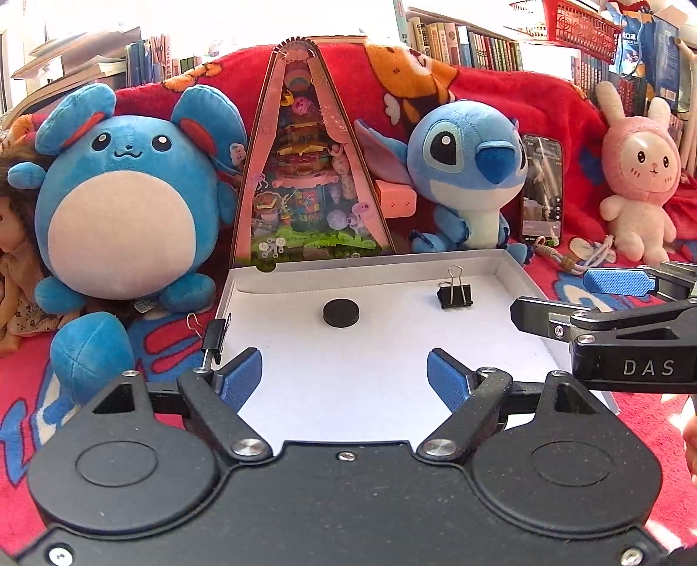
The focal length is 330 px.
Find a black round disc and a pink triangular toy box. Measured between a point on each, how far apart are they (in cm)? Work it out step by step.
Black round disc: at (341, 313), depth ≈ 30.0 cm
Pink triangular toy box: at (304, 183), depth ≈ 30.0 cm
Gap across the image ≈ 12.7 cm
Depth gap = 30.0 - 30.0 = 0.0 cm
Straight-line distance = √(gap across the image² + depth gap²) = √(12.7² + 0.0²) = 12.7 cm
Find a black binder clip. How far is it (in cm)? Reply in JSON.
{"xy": [455, 294], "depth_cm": 31.7}
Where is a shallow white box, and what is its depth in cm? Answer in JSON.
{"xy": [357, 274], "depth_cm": 33.2}
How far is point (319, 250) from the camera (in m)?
0.331
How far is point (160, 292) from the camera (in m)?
0.293
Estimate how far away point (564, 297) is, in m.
0.320
